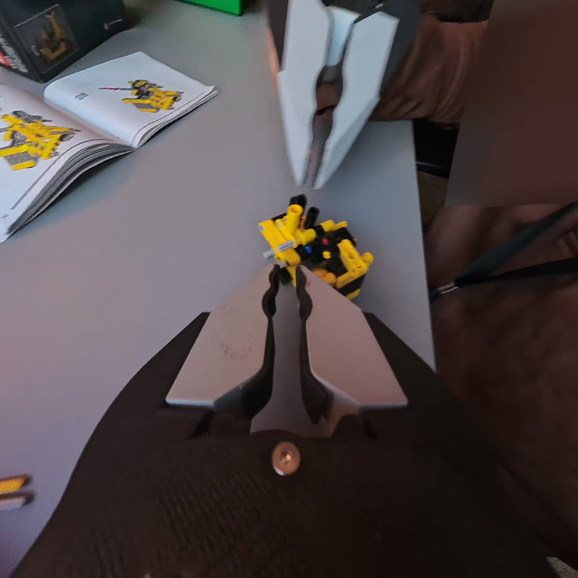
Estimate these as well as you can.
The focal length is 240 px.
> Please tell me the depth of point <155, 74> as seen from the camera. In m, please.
0.257
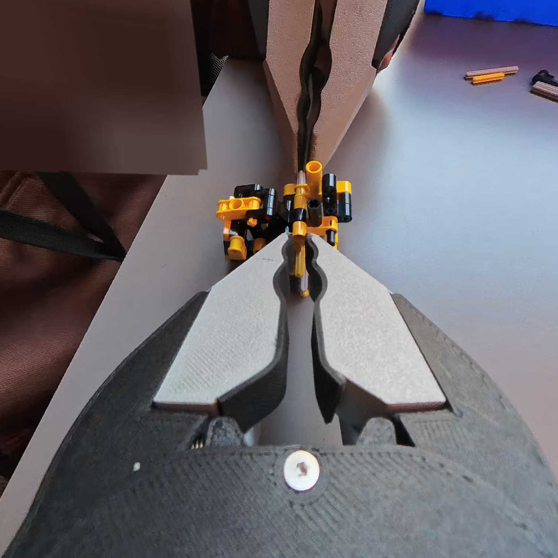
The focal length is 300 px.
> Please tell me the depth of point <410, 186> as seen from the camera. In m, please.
0.194
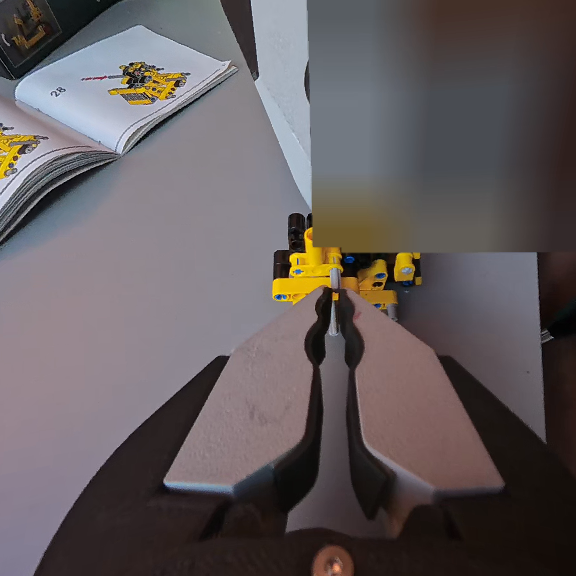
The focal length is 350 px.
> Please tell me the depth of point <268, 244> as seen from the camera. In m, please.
0.213
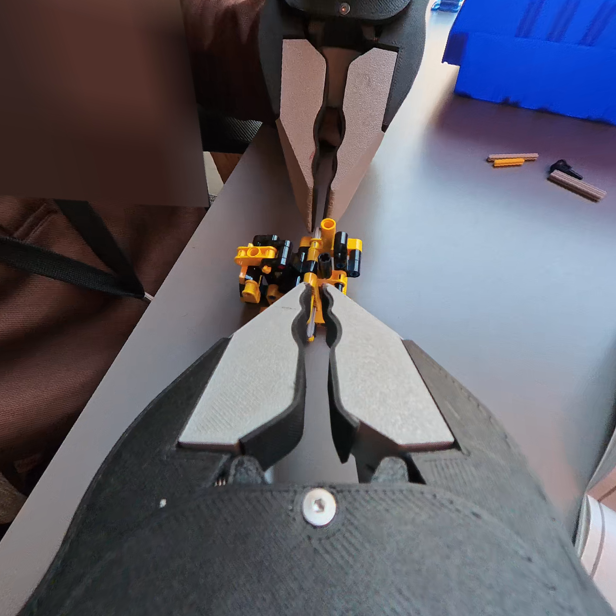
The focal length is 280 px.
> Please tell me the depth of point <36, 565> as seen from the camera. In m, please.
0.139
